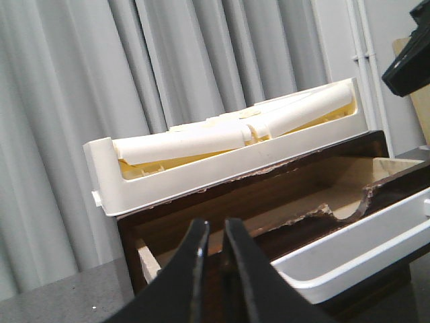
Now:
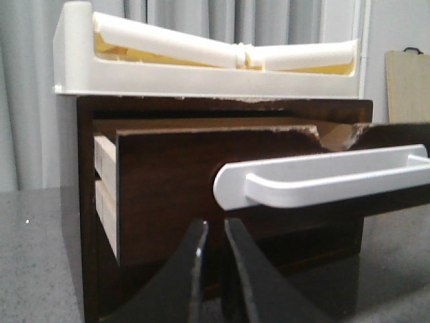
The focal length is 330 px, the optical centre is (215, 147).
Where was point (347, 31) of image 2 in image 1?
[348, 36]
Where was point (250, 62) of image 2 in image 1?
[257, 134]
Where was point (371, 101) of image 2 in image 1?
[382, 132]
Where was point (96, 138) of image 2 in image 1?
[139, 250]
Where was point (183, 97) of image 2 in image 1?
[205, 189]
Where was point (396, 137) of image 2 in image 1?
[408, 185]
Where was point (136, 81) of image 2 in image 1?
[162, 188]
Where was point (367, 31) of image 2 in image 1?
[367, 29]
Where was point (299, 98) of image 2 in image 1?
[310, 152]
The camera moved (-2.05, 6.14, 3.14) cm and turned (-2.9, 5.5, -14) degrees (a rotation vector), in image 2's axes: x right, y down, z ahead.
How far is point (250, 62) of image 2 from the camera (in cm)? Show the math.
In image 1: (257, 134)
Lens distortion: small
Corrected for the turn = (257, 134) rotated by (2.9, -5.5, 14) degrees = (229, 124)
Disparity in y = 124 - 62 = 62 px
Pixels from centre = 124 - 147 = -23 px
Depth = (focal length · move down - pixels from centre · move ahead) / disparity = (330 · 6.14 - (-23) · 3.14) / 62 = (2026.2 - (-72.22)) / 62 = 2098.42 / 62 = 33.8 cm
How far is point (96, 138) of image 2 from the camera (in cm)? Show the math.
In image 1: (139, 250)
Lens distortion: small
Corrected for the turn = (139, 250) rotated by (2.9, -5.5, 14) degrees = (85, 209)
Disparity in y = 209 - 138 = 71 px
Pixels from centre = 209 - 147 = 62 px
Depth = (focal length · move down - pixels from centre · move ahead) / disparity = (330 · 6.14 - 62 · 3.14) / 71 = (2026.2 - 194.68) / 71 = 1831.52 / 71 = 25.8 cm
